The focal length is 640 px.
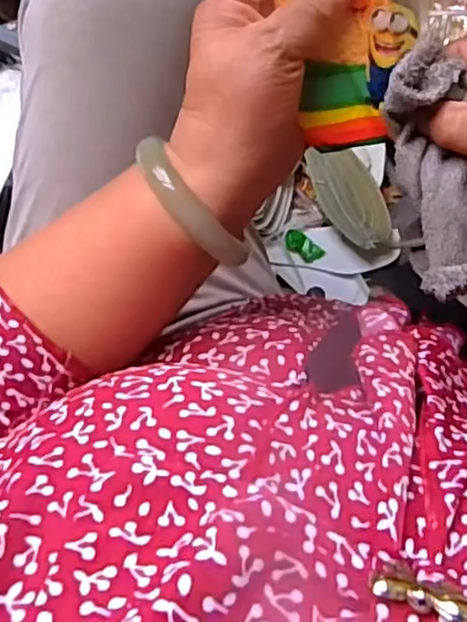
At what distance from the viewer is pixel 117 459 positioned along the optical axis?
0.765ft

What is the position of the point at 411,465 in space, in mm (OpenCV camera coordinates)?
(66, 54, 247)

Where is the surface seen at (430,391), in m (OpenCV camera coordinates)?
(0.086, 0.032, 0.282)

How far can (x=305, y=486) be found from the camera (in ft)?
0.754

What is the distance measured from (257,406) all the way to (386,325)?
0.094 metres

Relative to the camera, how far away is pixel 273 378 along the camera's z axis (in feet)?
1.033

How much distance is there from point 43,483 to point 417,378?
157 mm

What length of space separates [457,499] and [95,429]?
0.128m

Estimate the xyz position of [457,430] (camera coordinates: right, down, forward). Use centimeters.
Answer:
(9.1, 4.5, 26.6)

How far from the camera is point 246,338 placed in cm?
33.1

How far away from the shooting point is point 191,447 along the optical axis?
23.8 cm

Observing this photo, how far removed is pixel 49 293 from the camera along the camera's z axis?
0.985 feet

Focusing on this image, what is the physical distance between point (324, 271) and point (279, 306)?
41.6 centimetres

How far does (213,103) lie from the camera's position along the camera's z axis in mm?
267

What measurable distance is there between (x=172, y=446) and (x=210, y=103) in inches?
5.40

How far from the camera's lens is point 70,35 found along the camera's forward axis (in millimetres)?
373

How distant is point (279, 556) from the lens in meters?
0.201

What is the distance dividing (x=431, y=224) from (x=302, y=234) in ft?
1.676
